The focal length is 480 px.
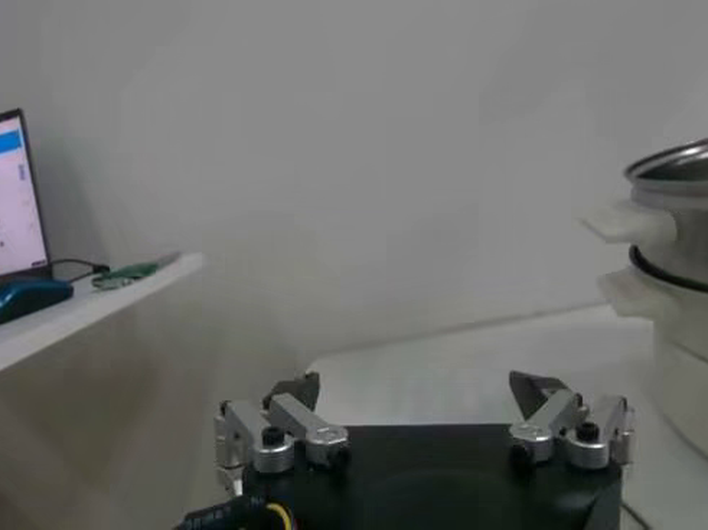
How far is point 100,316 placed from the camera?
470mm

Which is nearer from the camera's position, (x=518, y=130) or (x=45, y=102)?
(x=518, y=130)

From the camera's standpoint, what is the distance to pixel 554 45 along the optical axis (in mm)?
586

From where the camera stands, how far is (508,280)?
26.62 inches

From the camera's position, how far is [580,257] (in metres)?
0.647

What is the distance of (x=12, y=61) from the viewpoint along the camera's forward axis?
742 mm

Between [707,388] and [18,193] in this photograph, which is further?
[18,193]

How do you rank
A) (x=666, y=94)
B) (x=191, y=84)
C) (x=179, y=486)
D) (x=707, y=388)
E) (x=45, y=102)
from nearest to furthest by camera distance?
(x=707, y=388)
(x=666, y=94)
(x=191, y=84)
(x=45, y=102)
(x=179, y=486)

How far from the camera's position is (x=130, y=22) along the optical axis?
0.691 meters

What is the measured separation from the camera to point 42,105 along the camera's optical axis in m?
0.752

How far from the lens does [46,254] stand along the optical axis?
716 mm

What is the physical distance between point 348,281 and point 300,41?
0.344m

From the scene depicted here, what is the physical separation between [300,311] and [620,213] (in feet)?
1.682

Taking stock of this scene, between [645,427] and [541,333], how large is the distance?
0.749ft

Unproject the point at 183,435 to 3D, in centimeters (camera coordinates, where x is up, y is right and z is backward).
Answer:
(-30.4, -30.1, -86.2)

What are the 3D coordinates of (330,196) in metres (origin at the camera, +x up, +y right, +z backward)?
(0.099, -0.032, -0.698)

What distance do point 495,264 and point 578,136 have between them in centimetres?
20.6

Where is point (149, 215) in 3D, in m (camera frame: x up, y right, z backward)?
(0.077, -0.317, -0.764)

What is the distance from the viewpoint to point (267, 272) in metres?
0.749

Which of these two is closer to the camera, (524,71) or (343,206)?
(524,71)

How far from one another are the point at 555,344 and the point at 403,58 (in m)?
0.423

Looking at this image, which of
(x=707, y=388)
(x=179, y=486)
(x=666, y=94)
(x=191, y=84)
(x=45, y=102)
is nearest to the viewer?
(x=707, y=388)

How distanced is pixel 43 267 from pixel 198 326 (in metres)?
0.230
